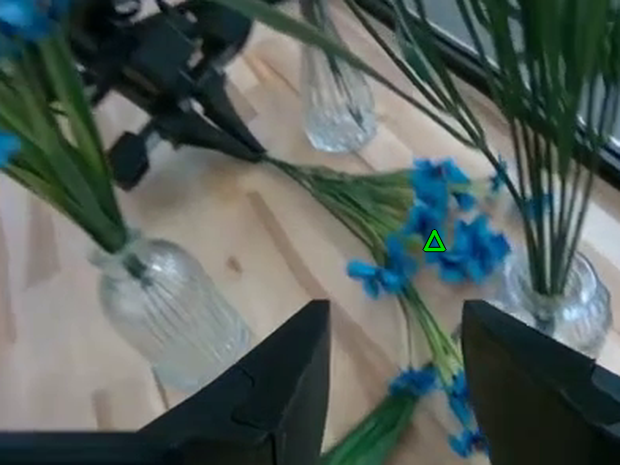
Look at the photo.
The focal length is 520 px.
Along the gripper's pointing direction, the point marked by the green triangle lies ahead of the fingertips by 10.3 inches.
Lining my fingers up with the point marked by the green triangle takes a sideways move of 1.8 inches to the right.
